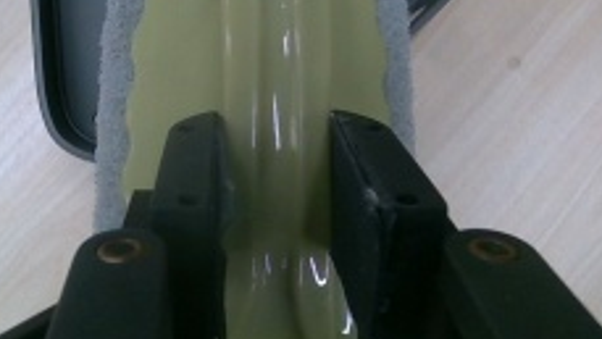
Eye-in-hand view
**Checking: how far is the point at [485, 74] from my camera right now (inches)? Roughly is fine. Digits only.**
11

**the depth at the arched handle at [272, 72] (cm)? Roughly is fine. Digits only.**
10

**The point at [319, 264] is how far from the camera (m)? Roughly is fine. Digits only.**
0.10

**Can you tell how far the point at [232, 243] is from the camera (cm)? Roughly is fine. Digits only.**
10

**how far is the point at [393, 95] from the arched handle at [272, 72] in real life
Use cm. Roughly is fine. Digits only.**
4

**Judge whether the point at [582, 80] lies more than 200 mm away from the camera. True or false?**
True.

